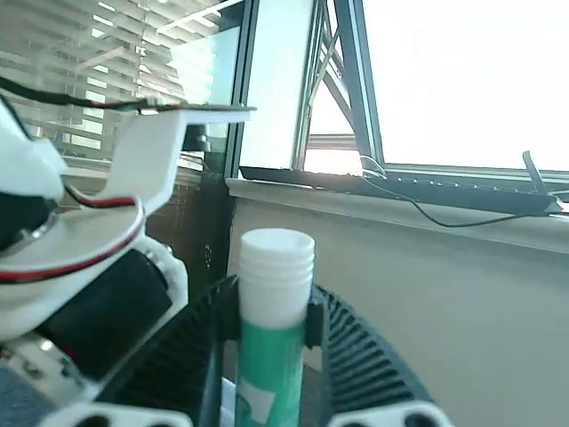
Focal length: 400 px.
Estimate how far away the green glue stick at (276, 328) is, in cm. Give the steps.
Physical span ≈ 1.7 cm
Endpoints: (242, 327), (303, 329)
Apparent span = √((303 - 242)² + (329 - 327)²) = 61 px
Depth = focal length × physical span / apparent span = 400 × 1.7 / 61 = 11.1 cm
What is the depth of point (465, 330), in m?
0.43
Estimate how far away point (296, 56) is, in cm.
80.1
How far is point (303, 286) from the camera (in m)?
0.11
